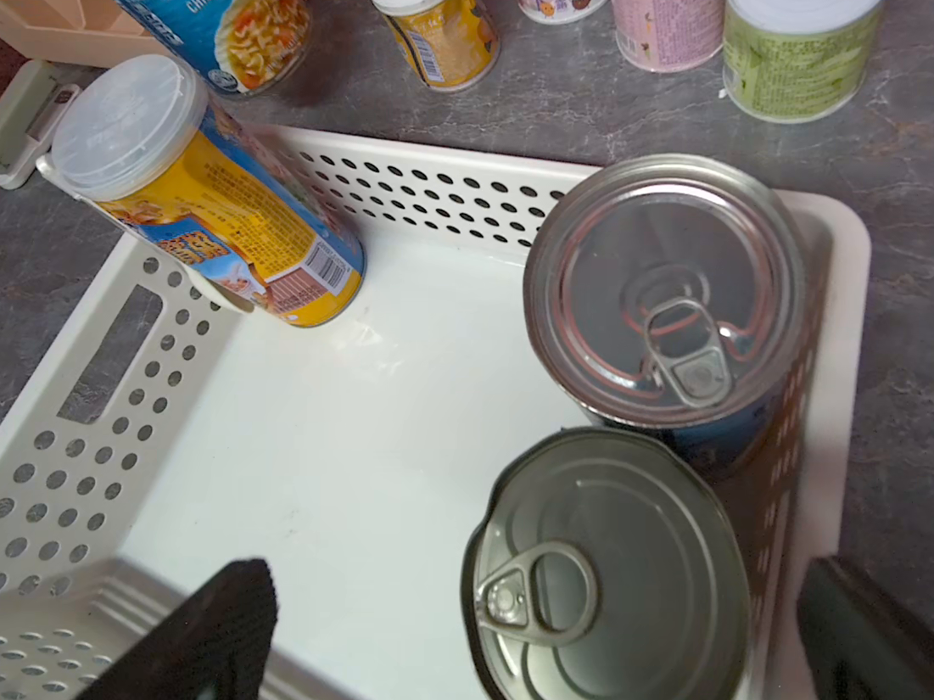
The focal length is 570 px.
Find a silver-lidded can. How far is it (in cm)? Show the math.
Position in the image: (664, 266)
Opposite edges: (541, 228), (798, 364)
Apparent span = sqrt((798 - 541)^2 + (364 - 228)^2) = 291 px
Real span: about 8.6 cm
Distance from the camera = focal length * real span / apparent span = 570 * 8.6 / 291 = 16.8 cm
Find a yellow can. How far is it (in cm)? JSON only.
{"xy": [149, 149], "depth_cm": 22.3}
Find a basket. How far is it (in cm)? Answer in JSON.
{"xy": [183, 446], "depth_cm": 32.8}
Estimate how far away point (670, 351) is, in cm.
16.7
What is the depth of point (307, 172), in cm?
32.3
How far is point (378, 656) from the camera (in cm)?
25.4
